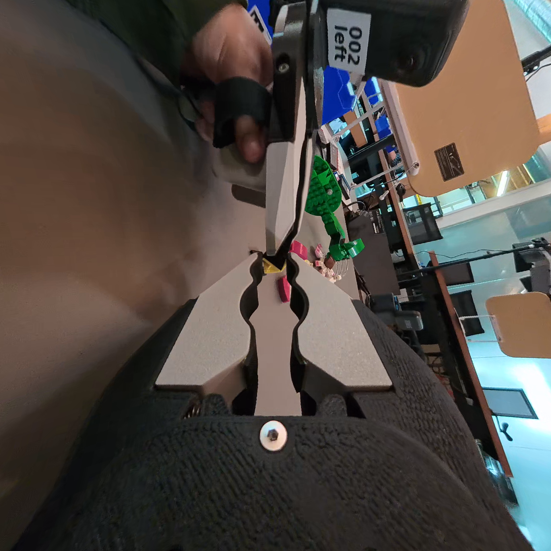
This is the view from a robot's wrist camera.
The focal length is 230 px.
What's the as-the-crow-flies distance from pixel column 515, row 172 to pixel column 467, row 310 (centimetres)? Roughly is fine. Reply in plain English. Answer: The 3D distance between pixel column 515, row 172 and pixel column 467, row 310 comes to 278 centimetres.
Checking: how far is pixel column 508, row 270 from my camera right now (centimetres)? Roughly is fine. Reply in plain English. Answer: In camera coordinates, pixel column 508, row 270 has a depth of 297 centimetres.
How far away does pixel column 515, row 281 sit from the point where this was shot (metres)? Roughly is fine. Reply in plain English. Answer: The camera is separated from pixel column 515, row 281 by 2.90 metres.
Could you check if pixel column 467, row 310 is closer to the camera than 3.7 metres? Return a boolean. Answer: True
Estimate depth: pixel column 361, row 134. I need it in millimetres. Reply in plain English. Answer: Pixel column 361, row 134 has a depth from the camera of 745 millimetres.
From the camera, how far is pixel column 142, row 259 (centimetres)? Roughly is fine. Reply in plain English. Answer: The depth of pixel column 142, row 259 is 14 centimetres.
